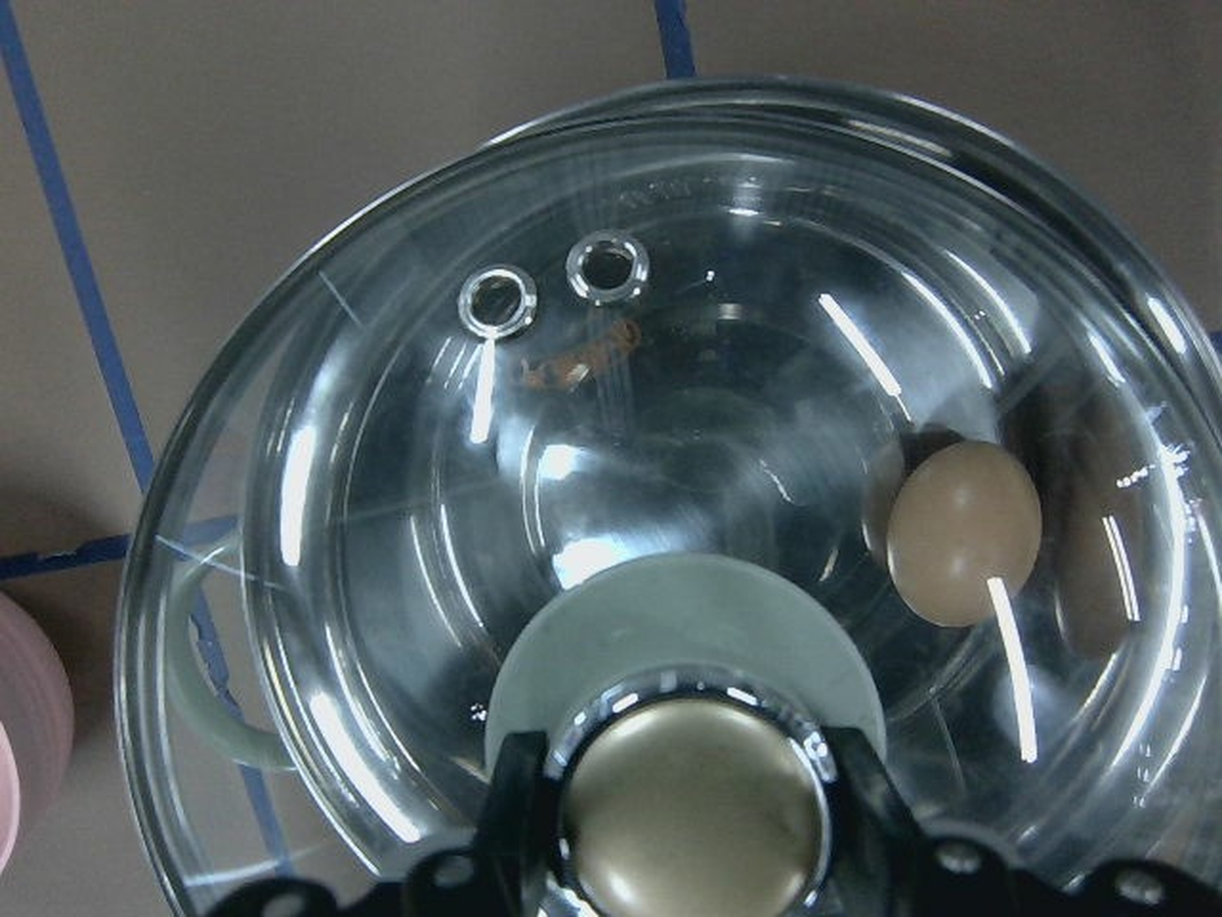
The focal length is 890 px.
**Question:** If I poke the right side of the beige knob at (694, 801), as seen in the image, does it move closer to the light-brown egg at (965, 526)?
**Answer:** No.

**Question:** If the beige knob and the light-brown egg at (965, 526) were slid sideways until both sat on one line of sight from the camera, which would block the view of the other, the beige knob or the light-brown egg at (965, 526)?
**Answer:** The beige knob.

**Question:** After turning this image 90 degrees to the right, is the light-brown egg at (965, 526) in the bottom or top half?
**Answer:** Bottom.

